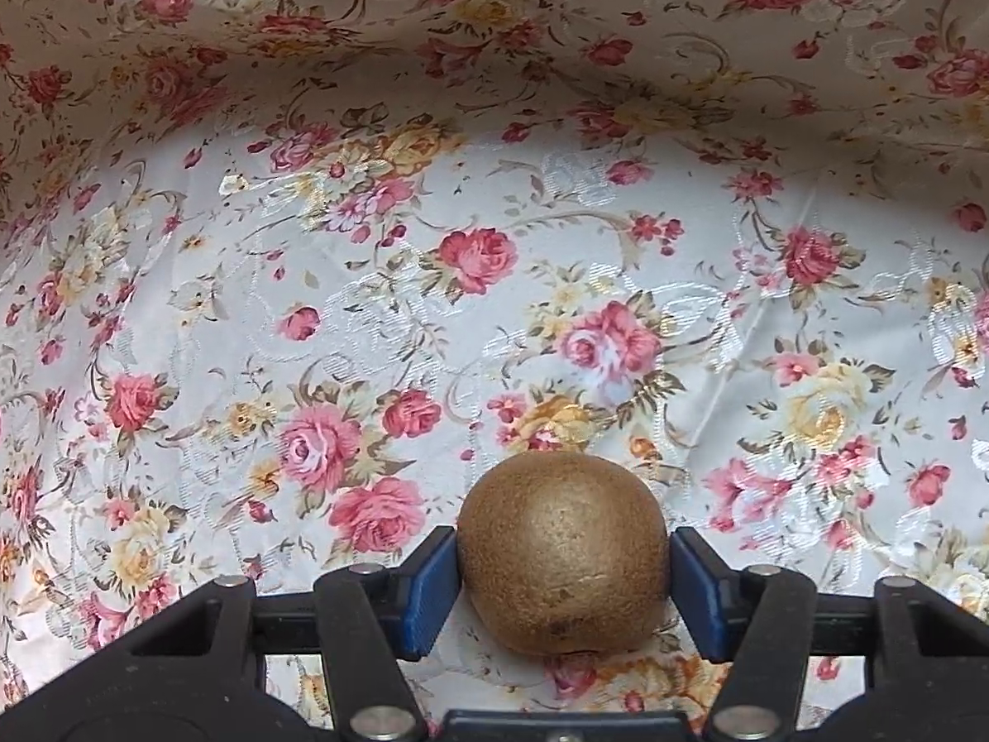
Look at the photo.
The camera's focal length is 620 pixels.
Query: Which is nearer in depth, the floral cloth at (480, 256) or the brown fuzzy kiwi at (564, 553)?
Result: brown fuzzy kiwi
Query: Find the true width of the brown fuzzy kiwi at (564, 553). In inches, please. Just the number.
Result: 1.8
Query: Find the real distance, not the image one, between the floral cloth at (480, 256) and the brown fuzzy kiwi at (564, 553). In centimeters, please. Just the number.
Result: 11.0
